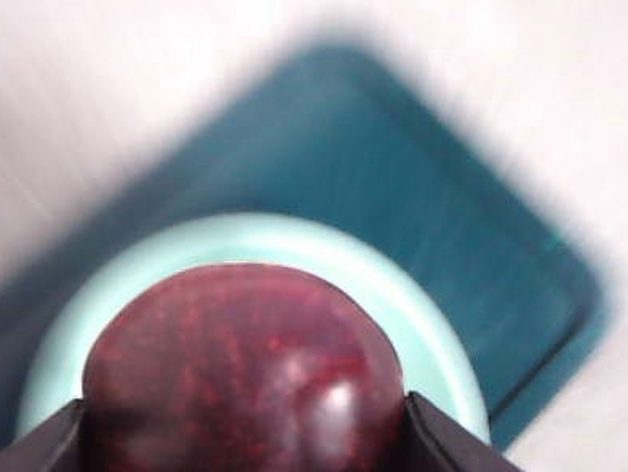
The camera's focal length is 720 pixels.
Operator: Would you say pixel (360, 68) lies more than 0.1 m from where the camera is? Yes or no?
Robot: Yes
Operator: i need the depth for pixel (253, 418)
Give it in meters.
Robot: About 0.097 m
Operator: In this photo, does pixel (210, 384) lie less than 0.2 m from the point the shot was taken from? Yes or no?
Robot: Yes
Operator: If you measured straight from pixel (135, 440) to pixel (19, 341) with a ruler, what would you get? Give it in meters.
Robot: About 0.172 m
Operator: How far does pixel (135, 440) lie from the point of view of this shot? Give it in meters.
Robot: About 0.101 m
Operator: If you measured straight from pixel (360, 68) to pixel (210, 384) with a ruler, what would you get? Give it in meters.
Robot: About 0.237 m
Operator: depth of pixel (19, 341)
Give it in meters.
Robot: About 0.253 m
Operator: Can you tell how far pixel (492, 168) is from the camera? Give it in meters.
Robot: About 0.311 m
